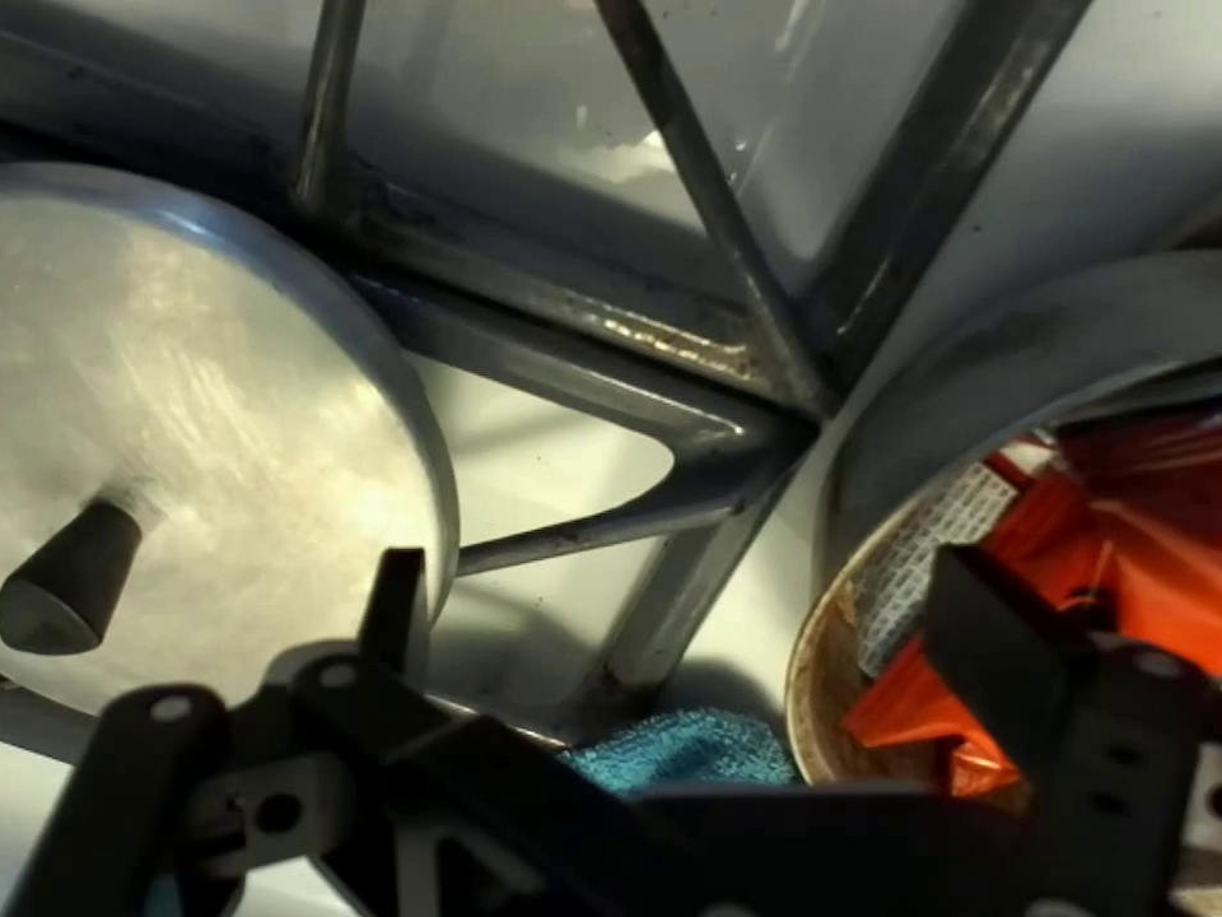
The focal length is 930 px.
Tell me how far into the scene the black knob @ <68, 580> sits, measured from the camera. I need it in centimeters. 19.1 cm.
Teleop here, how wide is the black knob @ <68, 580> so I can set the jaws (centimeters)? 1.9 cm.
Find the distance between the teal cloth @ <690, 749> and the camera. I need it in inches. 10.3 in.
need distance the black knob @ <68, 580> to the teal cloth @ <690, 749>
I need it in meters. 0.167 m.
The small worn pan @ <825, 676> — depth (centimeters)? 20.0 cm.
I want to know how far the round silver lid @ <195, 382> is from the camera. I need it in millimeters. 195 mm.
